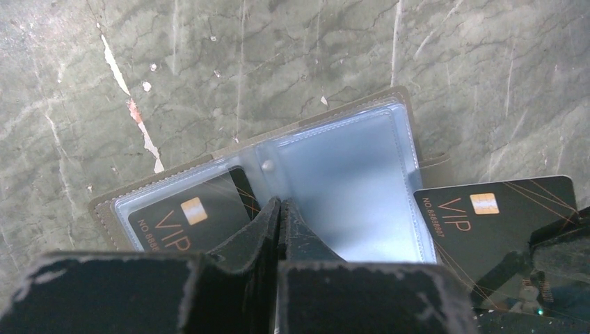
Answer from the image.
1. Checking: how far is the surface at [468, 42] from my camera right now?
16.2 cm
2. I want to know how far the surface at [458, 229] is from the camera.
13.5 cm
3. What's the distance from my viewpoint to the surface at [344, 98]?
15.2 cm
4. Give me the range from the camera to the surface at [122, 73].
12.8 cm
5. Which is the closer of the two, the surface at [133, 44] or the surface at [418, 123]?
The surface at [133, 44]
